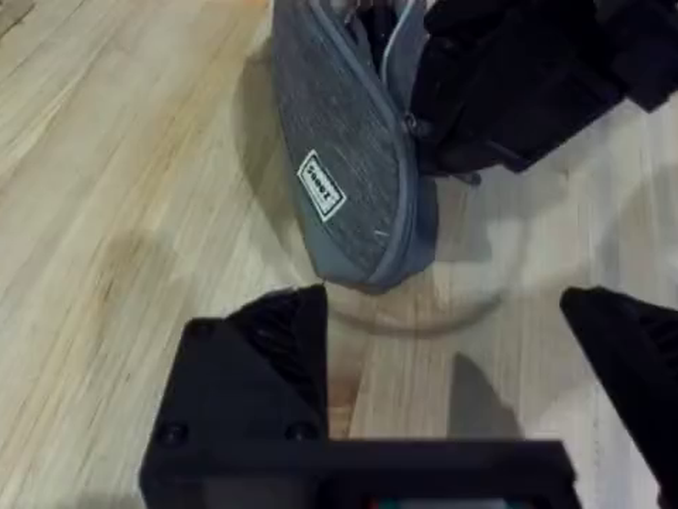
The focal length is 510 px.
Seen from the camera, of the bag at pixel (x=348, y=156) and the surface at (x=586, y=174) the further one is the surface at (x=586, y=174).
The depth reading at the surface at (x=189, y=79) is 0.362 m.
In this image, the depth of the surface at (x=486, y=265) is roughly 0.335 m.
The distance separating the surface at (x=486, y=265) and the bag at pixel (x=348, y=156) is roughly 0.124 m.
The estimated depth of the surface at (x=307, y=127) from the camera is 0.297 m.
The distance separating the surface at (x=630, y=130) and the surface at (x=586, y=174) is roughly 0.075 m.
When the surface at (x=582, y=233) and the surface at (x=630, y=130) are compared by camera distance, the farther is the surface at (x=630, y=130).
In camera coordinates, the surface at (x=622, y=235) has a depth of 0.371 m.
